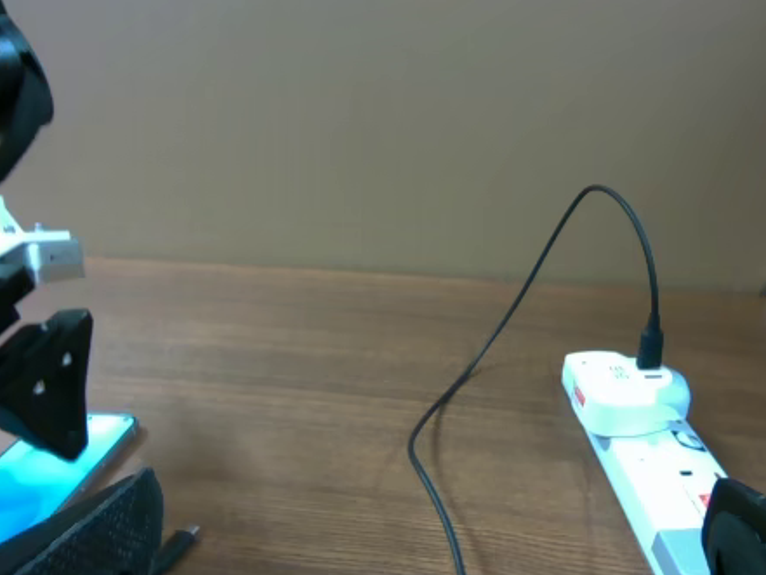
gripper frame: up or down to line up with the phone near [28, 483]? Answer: Shift down.
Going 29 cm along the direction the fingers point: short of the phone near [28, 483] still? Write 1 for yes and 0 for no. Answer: 0
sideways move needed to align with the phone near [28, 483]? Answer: Roughly 24.4 cm left for the phone near [28, 483].
